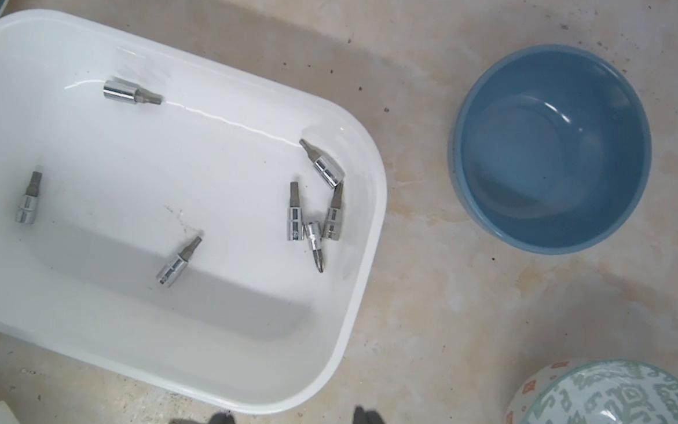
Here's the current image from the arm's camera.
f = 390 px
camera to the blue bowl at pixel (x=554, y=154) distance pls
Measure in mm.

approx. 286 mm

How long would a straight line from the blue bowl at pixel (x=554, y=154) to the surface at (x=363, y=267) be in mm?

approx. 166 mm

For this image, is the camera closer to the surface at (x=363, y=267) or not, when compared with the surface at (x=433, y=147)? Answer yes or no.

yes

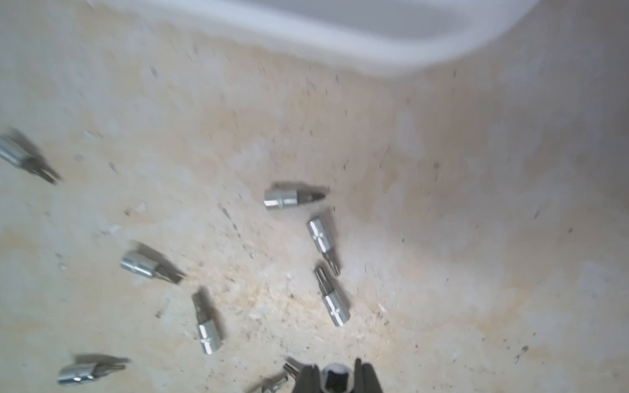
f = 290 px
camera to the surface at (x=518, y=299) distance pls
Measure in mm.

approx. 152 mm

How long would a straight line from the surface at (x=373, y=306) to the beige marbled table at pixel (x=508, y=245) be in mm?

approx. 82 mm

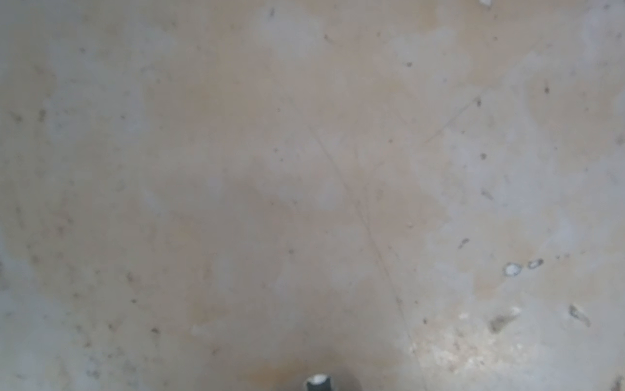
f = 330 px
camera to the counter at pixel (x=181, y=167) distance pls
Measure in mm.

approx. 82 mm

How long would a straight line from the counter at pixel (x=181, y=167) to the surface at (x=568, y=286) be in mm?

approx. 104 mm

